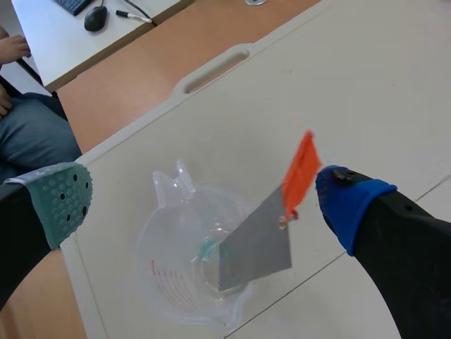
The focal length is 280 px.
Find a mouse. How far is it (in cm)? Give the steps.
Position in the image: (96, 17)
Edge pixels: (84, 18), (106, 18)
Apparent size = 106 - 84 = 22 px
Real size ≈ 6.1 cm
Depth = focal length × real size / apparent size = 280 × 6.1 / 22 = 77.6 cm
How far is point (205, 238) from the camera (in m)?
0.28
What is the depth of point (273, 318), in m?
0.24
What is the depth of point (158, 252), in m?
0.22
